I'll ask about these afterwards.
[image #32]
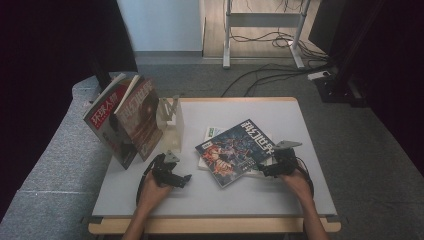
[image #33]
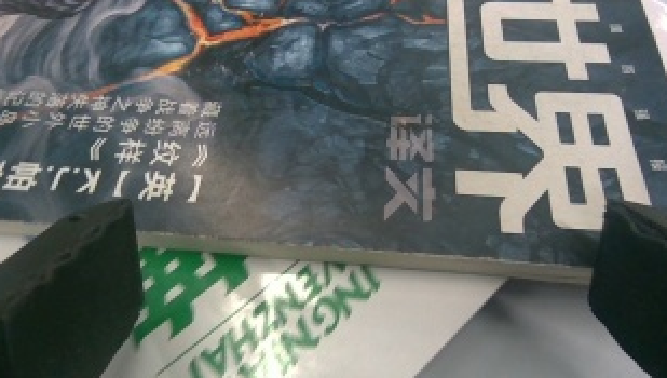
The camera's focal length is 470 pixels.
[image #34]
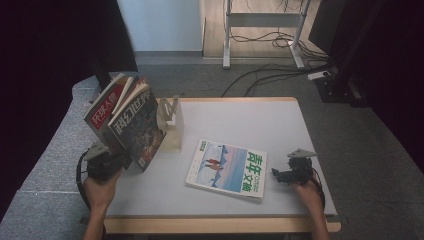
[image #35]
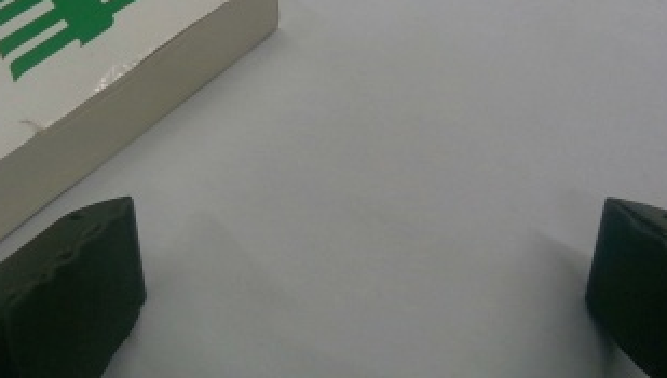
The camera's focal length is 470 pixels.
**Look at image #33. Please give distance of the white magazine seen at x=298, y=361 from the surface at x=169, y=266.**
The straight-line distance between the white magazine seen at x=298, y=361 and the surface at x=169, y=266 is 3.3 cm.

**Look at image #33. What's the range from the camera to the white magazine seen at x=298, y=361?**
The distance between the camera and the white magazine seen at x=298, y=361 comes out to 9.6 cm.

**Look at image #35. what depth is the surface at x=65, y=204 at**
The surface at x=65, y=204 sits 10.3 cm from the camera.

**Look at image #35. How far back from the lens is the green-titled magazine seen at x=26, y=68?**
Along the camera's viewing axis, the green-titled magazine seen at x=26, y=68 is 9.8 cm out.

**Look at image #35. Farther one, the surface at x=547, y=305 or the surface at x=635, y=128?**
Of the two, the surface at x=547, y=305 and the surface at x=635, y=128, the farther is the surface at x=635, y=128.

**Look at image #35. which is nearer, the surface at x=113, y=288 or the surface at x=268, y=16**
Looking at the surface at x=113, y=288 and the surface at x=268, y=16, what sits nearer the lens is the surface at x=113, y=288.

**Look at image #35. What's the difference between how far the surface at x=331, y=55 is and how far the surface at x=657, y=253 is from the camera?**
The range offset of the surface at x=331, y=55 beyond the surface at x=657, y=253 is 5.5 cm.

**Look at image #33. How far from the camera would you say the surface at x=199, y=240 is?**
The photo places the surface at x=199, y=240 at a depth of 9.3 cm.

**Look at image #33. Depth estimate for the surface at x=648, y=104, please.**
The surface at x=648, y=104 sits 10.7 cm from the camera.

